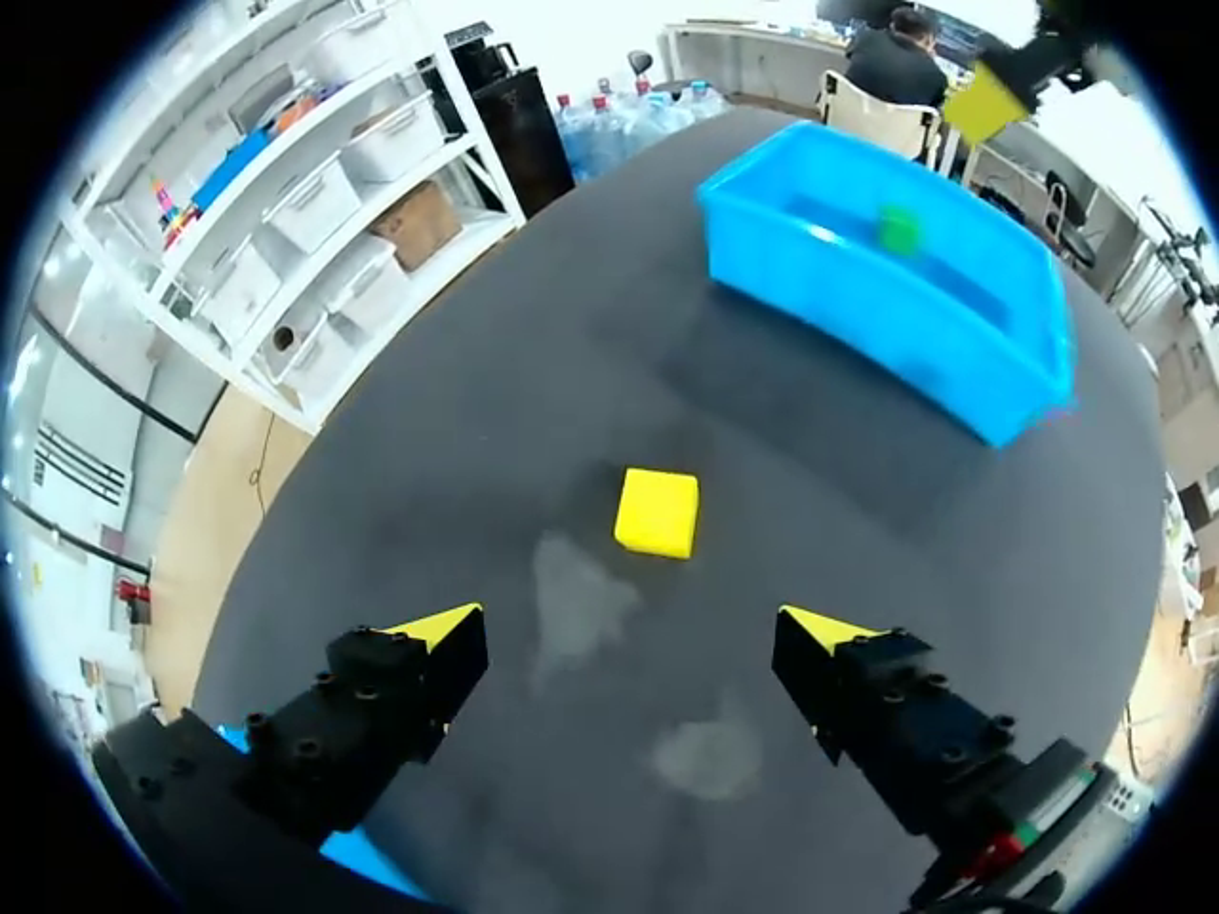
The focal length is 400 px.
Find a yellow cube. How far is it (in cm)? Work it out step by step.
Pixel: (658, 509)
Endpoints: (651, 553), (663, 473)
Apparent size = √((663 - 651)² + (553 - 473)²) = 81 px
Actual size ≈ 3.4 cm
Depth = focal length · actual size / apparent size = 400 · 3.4 / 81 = 16.8 cm
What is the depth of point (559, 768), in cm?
15.4
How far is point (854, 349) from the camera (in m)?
0.207
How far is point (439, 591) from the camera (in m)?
0.197
